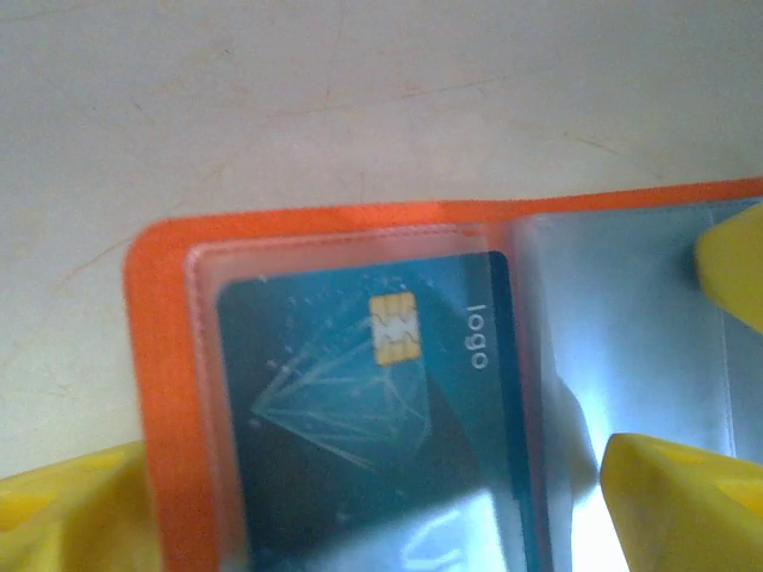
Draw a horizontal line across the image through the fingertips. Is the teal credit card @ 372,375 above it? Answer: yes
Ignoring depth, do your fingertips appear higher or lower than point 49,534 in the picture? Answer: higher
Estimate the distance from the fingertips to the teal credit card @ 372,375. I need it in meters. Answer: 0.021
